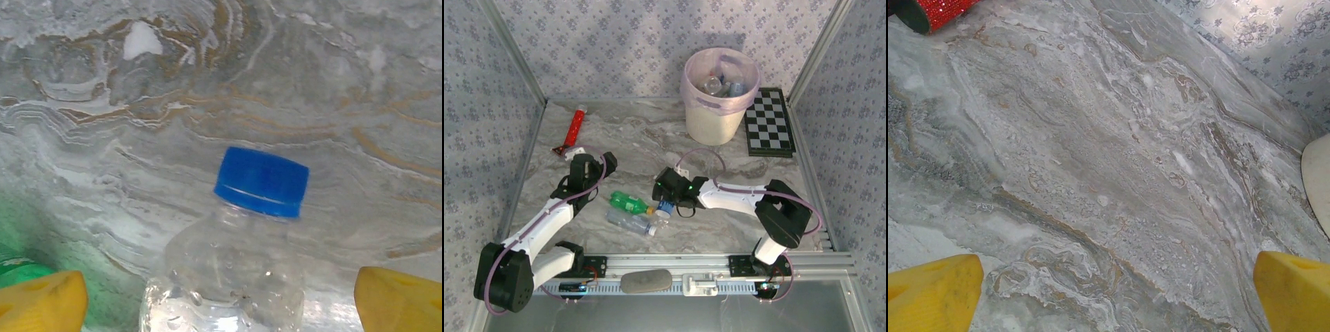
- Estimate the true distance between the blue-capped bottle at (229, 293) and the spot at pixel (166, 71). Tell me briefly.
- roughly 10.0 cm
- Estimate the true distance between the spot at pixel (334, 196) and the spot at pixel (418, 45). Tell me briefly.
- roughly 6.2 cm
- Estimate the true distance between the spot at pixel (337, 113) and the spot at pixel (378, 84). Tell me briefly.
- roughly 1.7 cm
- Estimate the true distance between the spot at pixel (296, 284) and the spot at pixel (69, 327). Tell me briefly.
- roughly 8.2 cm
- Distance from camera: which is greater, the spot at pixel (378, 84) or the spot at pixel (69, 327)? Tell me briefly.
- The spot at pixel (378, 84), by depth.
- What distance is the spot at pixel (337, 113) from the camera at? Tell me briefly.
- 11.9 cm, roughly.
